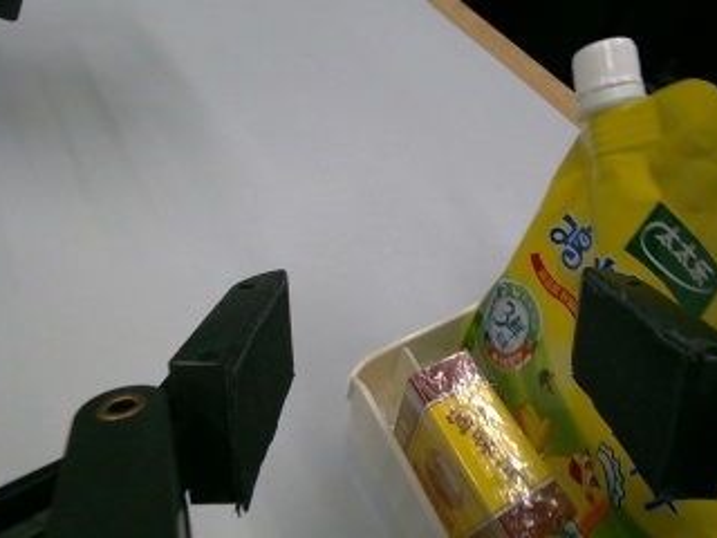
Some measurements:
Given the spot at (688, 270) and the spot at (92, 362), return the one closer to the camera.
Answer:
The spot at (688, 270).
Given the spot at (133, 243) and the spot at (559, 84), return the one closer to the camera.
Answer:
The spot at (133, 243).
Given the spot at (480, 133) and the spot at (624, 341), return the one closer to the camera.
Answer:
The spot at (624, 341).
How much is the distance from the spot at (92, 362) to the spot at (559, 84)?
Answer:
51.5 centimeters.
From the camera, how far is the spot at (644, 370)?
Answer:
7.5 centimeters.
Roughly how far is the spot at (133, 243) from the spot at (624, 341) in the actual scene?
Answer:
31.9 centimeters.
